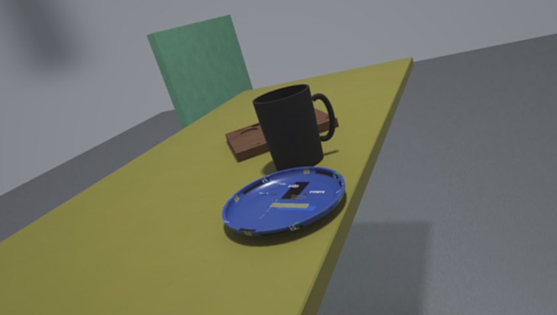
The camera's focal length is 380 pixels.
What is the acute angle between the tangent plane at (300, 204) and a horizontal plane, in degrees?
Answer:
0°
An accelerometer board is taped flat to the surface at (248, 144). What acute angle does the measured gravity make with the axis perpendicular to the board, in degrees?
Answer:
0°
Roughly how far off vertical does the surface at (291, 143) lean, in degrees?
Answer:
3°
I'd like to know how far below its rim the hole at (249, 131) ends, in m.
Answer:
0.004 m
